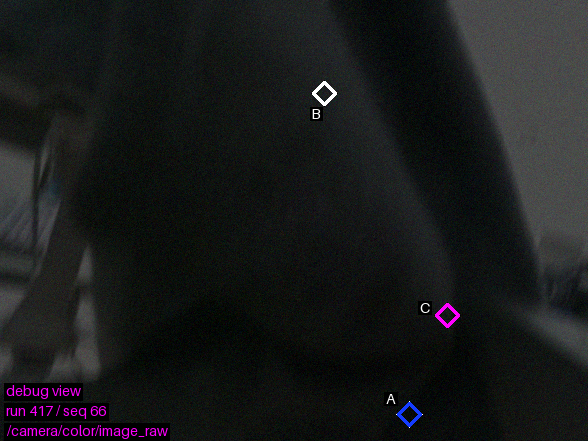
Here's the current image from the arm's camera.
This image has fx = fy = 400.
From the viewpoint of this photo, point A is 9.5 cm away.
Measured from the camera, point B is 8.0 cm away.
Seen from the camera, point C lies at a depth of 8.8 cm.
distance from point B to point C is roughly 5.6 cm
